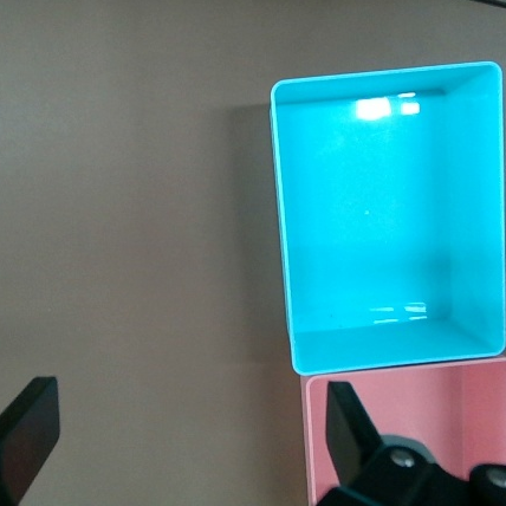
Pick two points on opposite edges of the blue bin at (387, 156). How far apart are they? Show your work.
True size ≈ 25.1 cm
Opposite edges: (281, 227), (502, 210)
Size in pixels = √((502 - 281)² + (227 - 210)²) = 222 px
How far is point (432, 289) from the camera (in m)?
0.602
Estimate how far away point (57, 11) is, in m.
0.560
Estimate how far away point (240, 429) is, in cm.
62.0
